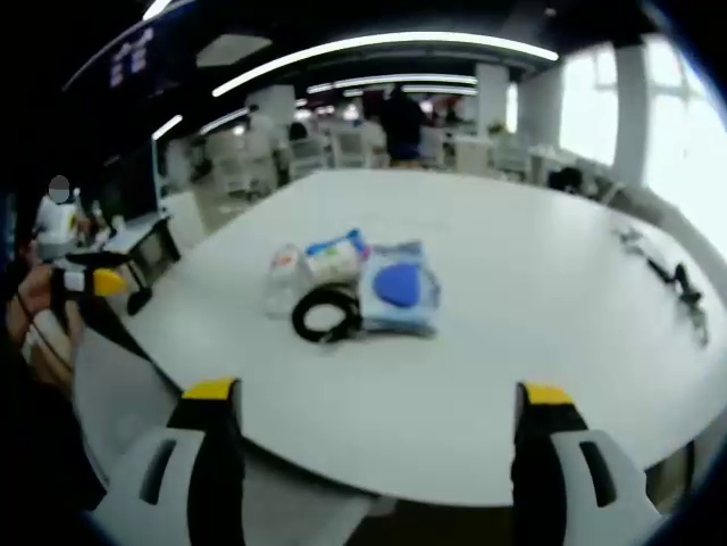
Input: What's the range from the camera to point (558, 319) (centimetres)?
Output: 31.3 cm
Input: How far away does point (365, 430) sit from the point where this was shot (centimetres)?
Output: 22.3 cm
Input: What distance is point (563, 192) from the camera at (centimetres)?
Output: 179.0 cm
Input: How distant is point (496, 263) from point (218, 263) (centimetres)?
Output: 65.0 cm
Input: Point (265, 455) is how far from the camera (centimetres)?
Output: 19.7 cm
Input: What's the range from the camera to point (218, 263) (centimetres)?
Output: 52.3 cm
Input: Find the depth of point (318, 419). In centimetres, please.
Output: 23.4 cm
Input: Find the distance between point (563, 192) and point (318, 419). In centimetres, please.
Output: 273.2 cm
